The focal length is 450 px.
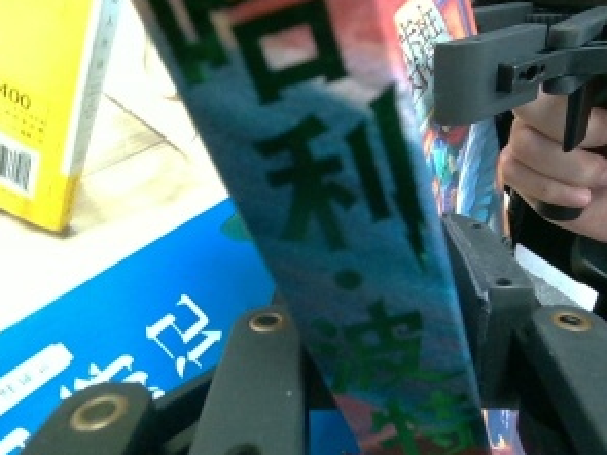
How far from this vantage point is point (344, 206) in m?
0.059

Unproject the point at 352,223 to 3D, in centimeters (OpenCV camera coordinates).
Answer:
(0.7, -0.1, 6.0)

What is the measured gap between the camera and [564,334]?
0.064 metres

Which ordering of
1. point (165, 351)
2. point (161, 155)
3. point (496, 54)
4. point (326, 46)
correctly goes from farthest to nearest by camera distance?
point (161, 155) > point (165, 351) > point (496, 54) > point (326, 46)

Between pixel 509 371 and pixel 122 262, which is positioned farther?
pixel 122 262

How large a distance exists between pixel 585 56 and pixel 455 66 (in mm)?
49

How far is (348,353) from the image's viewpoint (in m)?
0.064

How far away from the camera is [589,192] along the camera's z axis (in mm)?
214

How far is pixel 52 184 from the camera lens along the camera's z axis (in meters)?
0.251

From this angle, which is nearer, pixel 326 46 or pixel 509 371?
pixel 326 46

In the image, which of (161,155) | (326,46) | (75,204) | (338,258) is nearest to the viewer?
(326,46)

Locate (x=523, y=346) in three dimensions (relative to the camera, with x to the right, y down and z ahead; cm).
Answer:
(3.6, 2.0, 6.9)

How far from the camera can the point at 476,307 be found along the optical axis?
0.244ft

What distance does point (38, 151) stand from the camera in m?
0.243

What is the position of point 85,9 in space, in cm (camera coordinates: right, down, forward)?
(-9.3, -9.4, 20.2)

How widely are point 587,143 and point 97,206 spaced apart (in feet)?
0.922

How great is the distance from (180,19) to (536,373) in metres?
0.068

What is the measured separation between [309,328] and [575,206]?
0.213 m

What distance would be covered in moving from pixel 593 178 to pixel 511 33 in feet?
0.385

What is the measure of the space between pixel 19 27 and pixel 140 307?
0.469 ft

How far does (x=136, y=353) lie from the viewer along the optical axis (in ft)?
0.555

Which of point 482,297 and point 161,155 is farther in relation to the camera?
point 161,155

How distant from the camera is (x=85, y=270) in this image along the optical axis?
0.867 ft
